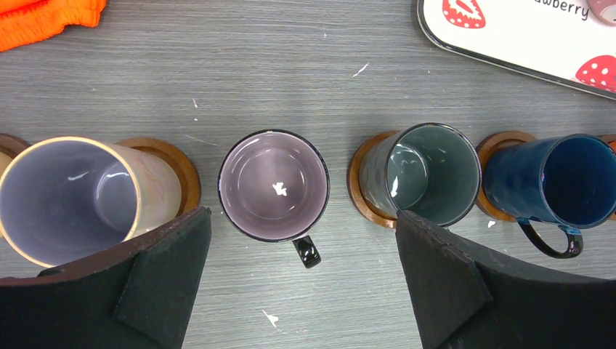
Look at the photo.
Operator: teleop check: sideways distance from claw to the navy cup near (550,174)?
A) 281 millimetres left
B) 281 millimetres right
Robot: B
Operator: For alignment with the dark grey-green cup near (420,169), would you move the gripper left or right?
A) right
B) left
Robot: A
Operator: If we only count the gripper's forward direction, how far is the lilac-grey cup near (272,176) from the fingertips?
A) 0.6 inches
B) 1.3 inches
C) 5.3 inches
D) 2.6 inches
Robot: C
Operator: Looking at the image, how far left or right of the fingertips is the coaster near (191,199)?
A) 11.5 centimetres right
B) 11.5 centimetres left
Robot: B
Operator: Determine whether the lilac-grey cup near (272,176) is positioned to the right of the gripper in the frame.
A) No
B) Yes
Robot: A
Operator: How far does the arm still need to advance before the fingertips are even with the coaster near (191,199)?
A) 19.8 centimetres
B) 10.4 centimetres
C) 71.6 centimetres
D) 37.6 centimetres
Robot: B
